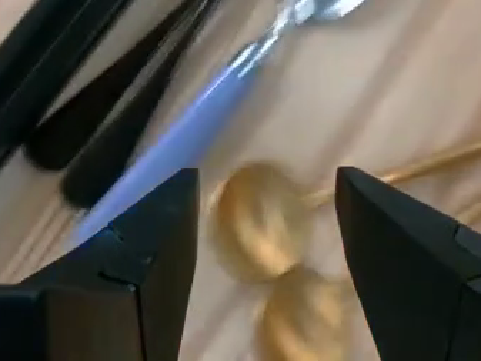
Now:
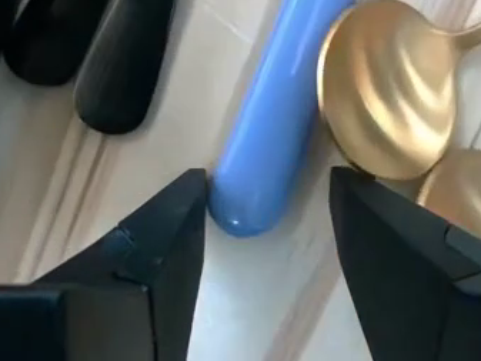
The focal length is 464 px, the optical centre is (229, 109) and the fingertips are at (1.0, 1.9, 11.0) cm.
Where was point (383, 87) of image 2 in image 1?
[256, 220]
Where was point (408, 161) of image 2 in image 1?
[264, 269]
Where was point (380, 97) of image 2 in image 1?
[252, 227]
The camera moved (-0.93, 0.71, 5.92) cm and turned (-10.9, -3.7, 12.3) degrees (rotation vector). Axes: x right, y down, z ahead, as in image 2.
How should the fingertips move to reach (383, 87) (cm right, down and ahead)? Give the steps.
In image 1: (256, 220)
Lens distortion: small
Without the rotation = (256, 220) rotated by (10.9, 3.7, -12.3) degrees = (298, 120)
Disparity in x = 298 - 383 = -85 px
Pixels from centre = 298 - 229 = 69 px
Depth = (focal length * move right - pixels from centre * move ahead) / disparity = (464 * (-0.93) - 69 * 5.92) / (-85) = (-431.52 - 408.48) / (-85) = -840 / (-85) = 9.9 cm
Right of the camera = (x - centre x) * depth / focal length = (383 - 229) * 9.9 / 464 = 3.3 cm
Down from the camera = (y - centre y) * depth / focal length = (87 - 109) * 9.9 / 464 = -0.5 cm
Offset = (right, down, depth) - fingertips = (3.3, -0.5, 9.9) - (1.0, 1.9, 11.0) = (2.3, -2.4, -1.1) cm
Between the fingers? no
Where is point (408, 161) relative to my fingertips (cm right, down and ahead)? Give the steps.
In image 1: (264, 269)
Lens distortion: small
Without the rotation = (264, 269) rotated by (10.9, 3.7, -12.3) degrees = (315, 163)
Disparity in x = 315 - 408 = -93 px
Pixels from centre = 315 - 229 = 86 px
Depth = (focal length * move right - pixels from centre * move ahead) / disparity = (464 * (-0.93) - 86 * 5.92) / (-93) = (-431.52 - 509.12) / (-93) = -940.64 / (-93) = 10.1 cm
Right of the camera = (x - centre x) * depth / focal length = (408 - 229) * 10.1 / 464 = 3.9 cm
Down from the camera = (y - centre y) * depth / focal length = (161 - 109) * 10.1 / 464 = 1.1 cm
Offset = (right, down, depth) - fingertips = (3.9, 1.1, 10.1) - (1.0, 1.9, 11.0) = (2.9, -0.8, -0.9) cm
Between the fingers? maybe
